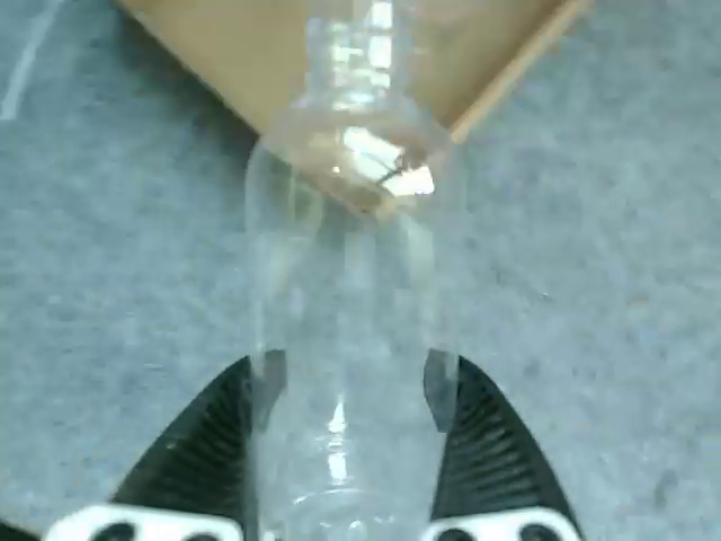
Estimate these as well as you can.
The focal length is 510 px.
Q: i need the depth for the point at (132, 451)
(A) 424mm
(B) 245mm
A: B
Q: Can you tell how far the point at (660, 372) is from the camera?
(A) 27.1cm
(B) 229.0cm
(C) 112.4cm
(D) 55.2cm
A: A
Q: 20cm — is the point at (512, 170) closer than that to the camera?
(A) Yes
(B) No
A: B
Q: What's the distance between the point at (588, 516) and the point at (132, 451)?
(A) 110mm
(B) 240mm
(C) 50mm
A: B
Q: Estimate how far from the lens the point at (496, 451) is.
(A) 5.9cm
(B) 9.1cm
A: B
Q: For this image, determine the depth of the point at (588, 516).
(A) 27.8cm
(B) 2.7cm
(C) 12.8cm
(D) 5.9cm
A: A
